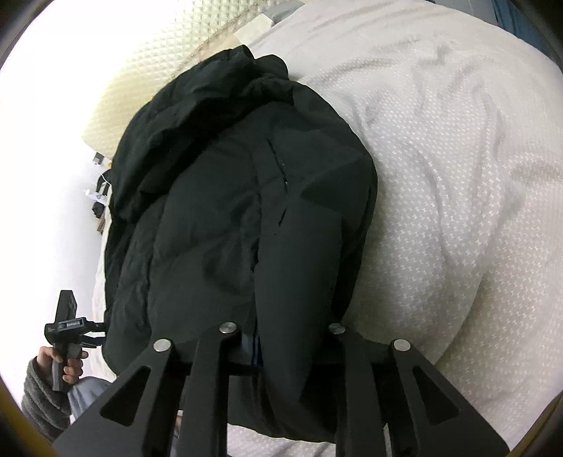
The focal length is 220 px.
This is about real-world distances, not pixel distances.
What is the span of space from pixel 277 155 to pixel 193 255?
12.3 centimetres

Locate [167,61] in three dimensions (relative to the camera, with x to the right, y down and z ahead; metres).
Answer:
(-0.607, -0.946, 0.801)

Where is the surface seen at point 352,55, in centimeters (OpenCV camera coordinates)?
(11.3, -26.5, 22.9)

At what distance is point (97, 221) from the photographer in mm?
1384

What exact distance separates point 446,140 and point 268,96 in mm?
205

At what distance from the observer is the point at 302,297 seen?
8.2cm

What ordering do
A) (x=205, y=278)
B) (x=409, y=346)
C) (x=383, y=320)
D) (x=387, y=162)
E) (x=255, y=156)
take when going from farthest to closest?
(x=255, y=156) > (x=205, y=278) > (x=387, y=162) > (x=383, y=320) > (x=409, y=346)

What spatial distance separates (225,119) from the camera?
25.3 centimetres

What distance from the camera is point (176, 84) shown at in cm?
25.6

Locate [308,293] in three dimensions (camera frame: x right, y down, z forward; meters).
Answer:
(0.012, 0.024, 0.083)

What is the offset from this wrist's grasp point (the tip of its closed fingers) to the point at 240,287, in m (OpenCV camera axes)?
(-0.028, 0.004, 0.025)

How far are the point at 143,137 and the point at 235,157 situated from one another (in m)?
0.177

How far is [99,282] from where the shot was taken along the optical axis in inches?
28.60

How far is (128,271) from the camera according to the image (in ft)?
0.990

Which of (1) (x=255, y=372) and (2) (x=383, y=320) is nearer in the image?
(1) (x=255, y=372)

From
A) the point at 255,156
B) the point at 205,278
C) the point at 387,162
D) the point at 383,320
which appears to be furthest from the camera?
the point at 255,156

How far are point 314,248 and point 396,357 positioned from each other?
58 mm

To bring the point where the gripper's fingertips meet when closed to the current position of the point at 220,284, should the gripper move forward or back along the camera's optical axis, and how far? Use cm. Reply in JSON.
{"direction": "forward", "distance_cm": 3.4}

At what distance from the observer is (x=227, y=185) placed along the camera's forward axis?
0.708 feet

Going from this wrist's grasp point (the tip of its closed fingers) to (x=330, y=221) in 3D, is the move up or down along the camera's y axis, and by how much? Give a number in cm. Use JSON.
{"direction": "up", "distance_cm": 4.2}

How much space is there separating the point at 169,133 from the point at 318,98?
0.200 metres

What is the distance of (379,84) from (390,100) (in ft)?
0.122

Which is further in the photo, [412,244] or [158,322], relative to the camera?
[158,322]

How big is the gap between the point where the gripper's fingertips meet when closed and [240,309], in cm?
3.5

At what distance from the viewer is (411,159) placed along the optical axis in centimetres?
13.5

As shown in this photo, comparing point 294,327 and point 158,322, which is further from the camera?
point 158,322

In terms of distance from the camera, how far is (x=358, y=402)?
0.140 feet
